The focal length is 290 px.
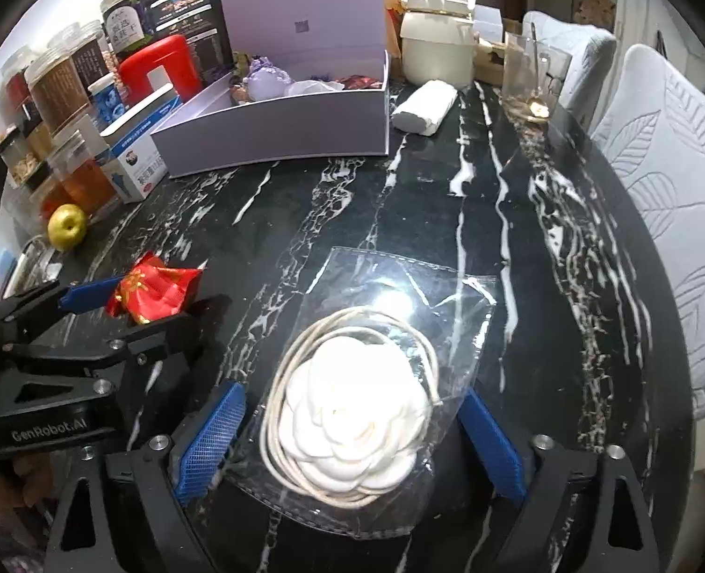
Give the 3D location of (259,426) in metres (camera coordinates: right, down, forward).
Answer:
(-0.042, 0.062, 0.113)

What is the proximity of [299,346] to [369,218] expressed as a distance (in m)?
0.09

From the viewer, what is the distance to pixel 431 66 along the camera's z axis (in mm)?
275

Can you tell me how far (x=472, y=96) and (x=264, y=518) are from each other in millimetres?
465

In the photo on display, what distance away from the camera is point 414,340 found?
12.8 cm

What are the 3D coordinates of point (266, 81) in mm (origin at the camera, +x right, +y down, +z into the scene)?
(-101, -245, 267)

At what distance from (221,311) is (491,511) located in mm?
167

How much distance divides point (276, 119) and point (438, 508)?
26.4 cm

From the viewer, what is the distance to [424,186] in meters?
0.19

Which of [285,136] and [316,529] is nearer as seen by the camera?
[316,529]

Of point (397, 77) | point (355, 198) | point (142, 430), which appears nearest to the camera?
point (142, 430)

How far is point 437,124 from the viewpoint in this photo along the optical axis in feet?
0.73

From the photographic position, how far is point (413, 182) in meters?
0.20

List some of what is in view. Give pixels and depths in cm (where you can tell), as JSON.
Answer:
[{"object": "drinking glass", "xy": [527, 82]}, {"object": "cream pot", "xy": [436, 49]}, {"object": "white fabric flower", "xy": [352, 424], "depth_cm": 9.4}, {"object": "clear plastic bag", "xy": [403, 308]}, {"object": "white roll", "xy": [424, 107], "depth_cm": 23.1}]

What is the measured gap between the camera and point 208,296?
0.508 feet

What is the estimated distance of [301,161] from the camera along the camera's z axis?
22.3 cm

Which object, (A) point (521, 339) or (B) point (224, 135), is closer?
(A) point (521, 339)

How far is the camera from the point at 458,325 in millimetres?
132
